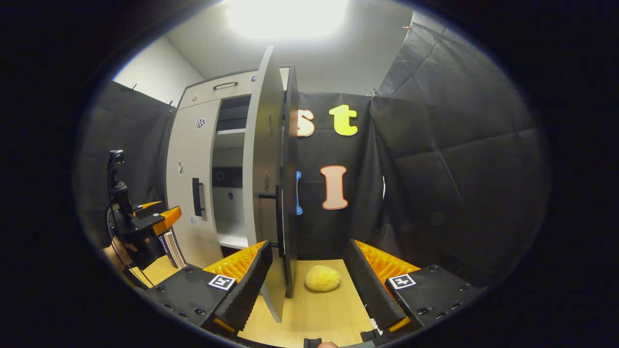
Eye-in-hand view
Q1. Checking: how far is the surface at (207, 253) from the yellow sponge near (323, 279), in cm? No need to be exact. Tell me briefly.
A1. The distance separating the surface at (207, 253) and the yellow sponge near (323, 279) is roughly 50 centimetres.

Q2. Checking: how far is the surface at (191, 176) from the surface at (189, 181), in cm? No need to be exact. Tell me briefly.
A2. The distance separating the surface at (191, 176) and the surface at (189, 181) is roughly 2 centimetres.

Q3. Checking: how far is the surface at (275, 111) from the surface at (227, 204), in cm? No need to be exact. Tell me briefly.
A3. The distance separating the surface at (275, 111) and the surface at (227, 204) is roughly 60 centimetres.

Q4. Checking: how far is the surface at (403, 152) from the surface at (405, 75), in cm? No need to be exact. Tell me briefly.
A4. The distance separating the surface at (403, 152) and the surface at (405, 75) is roughly 42 centimetres.

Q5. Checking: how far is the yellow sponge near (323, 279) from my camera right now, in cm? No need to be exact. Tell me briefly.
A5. Measured from the camera, the yellow sponge near (323, 279) is 56 centimetres away.

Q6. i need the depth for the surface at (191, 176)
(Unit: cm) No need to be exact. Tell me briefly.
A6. The distance between the lens and the surface at (191, 176) is 37 centimetres.

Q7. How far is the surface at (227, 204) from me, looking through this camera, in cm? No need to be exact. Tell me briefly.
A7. Measured from the camera, the surface at (227, 204) is 70 centimetres away.

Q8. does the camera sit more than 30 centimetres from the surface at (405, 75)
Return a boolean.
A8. True

